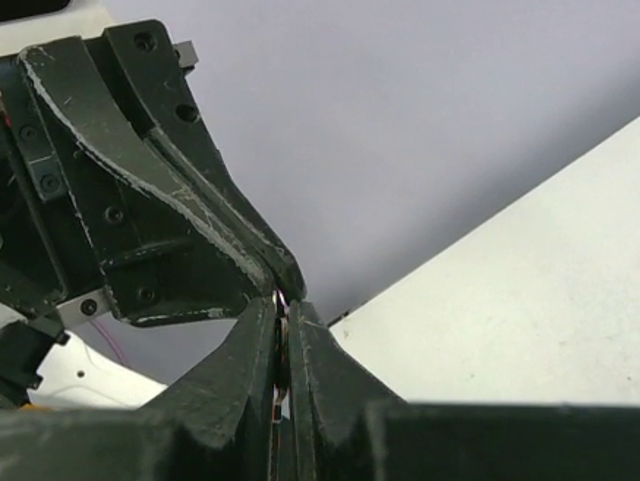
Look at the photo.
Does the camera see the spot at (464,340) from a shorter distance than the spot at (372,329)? Yes
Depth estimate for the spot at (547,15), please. 0.686 m
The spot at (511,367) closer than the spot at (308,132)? Yes
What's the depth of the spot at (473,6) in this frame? 0.664 m
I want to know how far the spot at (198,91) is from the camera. 0.655 m
